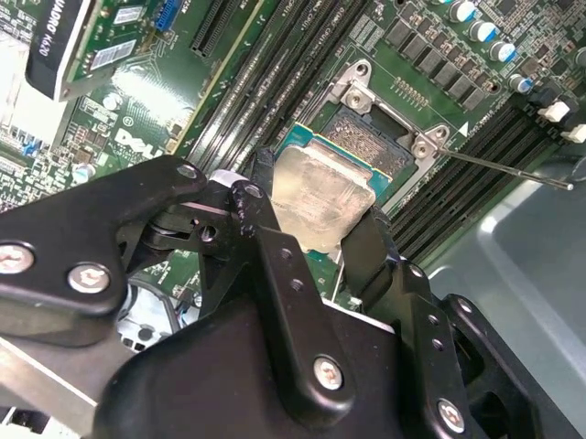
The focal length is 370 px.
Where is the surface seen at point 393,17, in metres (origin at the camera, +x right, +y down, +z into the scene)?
(0.046, -0.090, 0.162)

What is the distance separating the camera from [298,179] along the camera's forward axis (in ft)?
0.461

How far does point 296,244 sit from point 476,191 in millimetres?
161

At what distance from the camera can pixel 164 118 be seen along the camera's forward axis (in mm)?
185

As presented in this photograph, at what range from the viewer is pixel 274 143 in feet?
0.629

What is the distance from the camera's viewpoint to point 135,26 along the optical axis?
129 millimetres

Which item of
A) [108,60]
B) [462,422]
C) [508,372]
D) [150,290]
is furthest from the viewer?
[150,290]

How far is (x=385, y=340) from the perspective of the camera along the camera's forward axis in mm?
88

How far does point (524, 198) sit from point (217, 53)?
7.38 inches

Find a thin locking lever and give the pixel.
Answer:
(499, 166)

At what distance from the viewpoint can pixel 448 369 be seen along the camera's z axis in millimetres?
79

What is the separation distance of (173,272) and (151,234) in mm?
151

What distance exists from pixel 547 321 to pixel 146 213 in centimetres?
17.9

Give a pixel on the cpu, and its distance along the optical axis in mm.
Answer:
(320, 196), 144 mm

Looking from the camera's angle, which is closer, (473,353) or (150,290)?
(473,353)

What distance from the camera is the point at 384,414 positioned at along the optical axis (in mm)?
69

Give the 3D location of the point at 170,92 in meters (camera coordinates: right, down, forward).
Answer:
(-0.059, -0.062, 0.178)

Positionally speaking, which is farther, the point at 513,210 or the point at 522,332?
the point at 513,210

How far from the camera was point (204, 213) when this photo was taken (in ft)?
0.339
